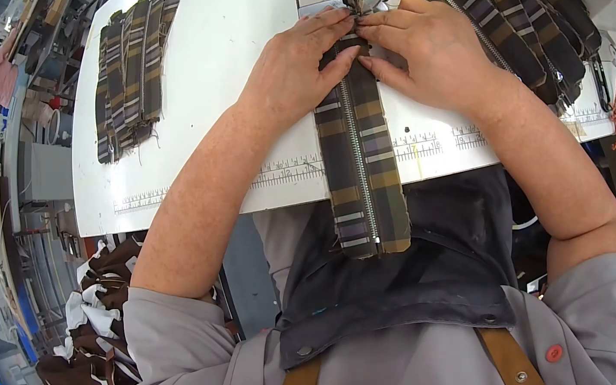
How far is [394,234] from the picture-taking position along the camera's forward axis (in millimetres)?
242

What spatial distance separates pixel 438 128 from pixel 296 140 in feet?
0.47

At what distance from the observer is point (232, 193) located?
234 millimetres

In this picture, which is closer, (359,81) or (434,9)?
(434,9)

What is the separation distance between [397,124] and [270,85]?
124mm

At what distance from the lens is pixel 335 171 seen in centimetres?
25.1

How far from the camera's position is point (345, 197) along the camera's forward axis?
0.829ft

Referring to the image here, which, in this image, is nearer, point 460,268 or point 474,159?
point 474,159

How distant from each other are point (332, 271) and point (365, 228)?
0.15m

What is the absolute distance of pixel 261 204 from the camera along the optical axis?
0.28m

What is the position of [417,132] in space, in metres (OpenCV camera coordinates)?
(0.105, -0.058, 0.236)

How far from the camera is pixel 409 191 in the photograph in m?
0.47

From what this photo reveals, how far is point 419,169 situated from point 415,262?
15.0cm

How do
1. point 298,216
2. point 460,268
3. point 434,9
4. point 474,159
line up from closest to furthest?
point 434,9, point 474,159, point 460,268, point 298,216

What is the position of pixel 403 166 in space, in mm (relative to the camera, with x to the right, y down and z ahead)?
(90, -25, 240)

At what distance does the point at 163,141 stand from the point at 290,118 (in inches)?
7.37

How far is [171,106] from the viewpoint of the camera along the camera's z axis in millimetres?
300

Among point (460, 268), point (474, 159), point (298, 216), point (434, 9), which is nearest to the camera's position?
point (434, 9)

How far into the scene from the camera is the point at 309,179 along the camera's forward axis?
0.26 m

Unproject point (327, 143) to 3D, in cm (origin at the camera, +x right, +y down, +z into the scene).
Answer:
(1.9, -4.7, 25.3)

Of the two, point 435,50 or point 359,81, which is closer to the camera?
point 435,50

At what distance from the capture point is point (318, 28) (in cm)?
21.4

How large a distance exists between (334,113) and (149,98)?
255mm
